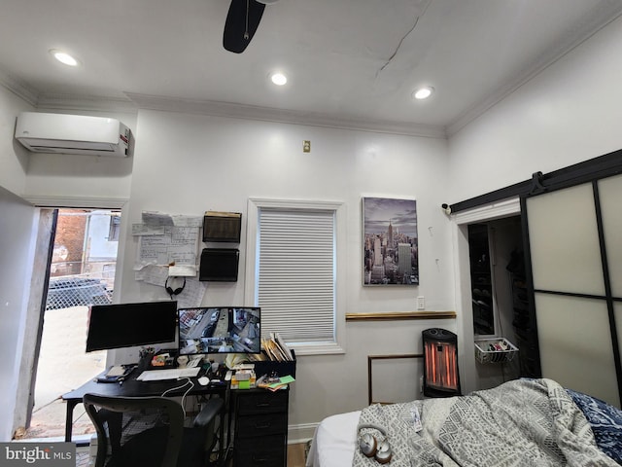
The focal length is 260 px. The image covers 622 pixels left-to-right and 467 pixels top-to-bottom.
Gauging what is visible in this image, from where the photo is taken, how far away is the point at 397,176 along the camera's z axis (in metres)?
2.88

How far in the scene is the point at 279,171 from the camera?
265cm

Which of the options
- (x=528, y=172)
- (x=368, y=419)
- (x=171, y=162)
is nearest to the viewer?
(x=368, y=419)

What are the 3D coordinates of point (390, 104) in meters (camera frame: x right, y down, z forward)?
(0.77, -1.25, 2.56)

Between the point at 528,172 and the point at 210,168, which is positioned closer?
the point at 528,172

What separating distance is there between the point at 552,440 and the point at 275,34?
2724 mm

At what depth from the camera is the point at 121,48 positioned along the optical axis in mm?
1919

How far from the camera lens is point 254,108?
2621 millimetres

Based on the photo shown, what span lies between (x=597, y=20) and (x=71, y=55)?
3.59m

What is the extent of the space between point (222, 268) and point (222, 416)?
116cm

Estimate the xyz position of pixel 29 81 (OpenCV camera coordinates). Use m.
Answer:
(-2.43, -1.31, 2.27)

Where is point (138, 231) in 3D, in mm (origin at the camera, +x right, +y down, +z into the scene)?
(-1539, -22, 2350)

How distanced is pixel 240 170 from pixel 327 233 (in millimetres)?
1060

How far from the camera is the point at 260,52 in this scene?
1925 millimetres

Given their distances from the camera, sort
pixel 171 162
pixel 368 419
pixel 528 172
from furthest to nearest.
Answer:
pixel 171 162 > pixel 528 172 > pixel 368 419

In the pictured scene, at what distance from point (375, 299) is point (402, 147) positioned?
1.69 metres

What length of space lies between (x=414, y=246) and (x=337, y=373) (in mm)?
1493

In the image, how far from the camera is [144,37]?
1.83 m

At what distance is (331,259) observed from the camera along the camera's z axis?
2689mm

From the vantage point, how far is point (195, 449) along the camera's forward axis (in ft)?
4.81

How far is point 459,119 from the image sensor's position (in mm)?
2773

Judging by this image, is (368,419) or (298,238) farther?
(298,238)
